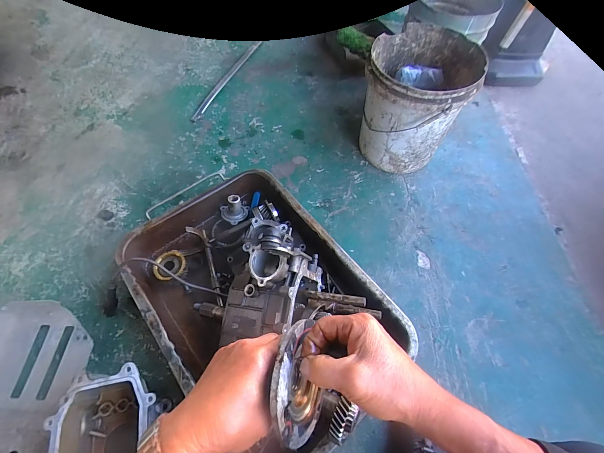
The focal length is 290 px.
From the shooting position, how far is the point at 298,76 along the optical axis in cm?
114.1

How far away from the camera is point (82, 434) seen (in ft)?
1.789

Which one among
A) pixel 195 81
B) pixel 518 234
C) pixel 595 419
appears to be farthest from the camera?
pixel 195 81

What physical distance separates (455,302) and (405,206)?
0.987 feet

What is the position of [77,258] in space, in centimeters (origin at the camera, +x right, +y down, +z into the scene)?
(-60.8, 8.6, 79.4)

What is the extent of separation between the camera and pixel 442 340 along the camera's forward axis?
71.5 cm

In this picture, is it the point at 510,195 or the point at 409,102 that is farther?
the point at 510,195

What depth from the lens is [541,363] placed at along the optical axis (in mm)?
684

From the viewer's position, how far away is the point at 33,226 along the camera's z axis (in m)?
0.837

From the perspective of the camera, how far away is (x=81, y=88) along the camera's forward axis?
1.116 meters

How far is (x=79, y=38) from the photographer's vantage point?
126.1cm

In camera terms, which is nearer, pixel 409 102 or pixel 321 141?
pixel 409 102

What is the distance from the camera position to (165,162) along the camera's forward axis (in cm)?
95.0

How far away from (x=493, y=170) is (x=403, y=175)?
0.295 m

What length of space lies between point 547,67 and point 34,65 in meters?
2.220

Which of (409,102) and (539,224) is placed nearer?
(409,102)

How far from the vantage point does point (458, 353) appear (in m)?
0.698

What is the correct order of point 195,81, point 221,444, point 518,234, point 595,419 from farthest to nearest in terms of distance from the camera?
point 195,81 > point 518,234 > point 595,419 > point 221,444

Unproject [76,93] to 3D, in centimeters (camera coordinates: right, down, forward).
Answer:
(-84.7, -50.0, 110.0)

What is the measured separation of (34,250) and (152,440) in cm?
84.9

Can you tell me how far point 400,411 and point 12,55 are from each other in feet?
5.889

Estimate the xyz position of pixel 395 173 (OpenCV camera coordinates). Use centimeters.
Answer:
(30.2, -17.2, 94.4)

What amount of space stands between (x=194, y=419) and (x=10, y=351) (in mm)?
712
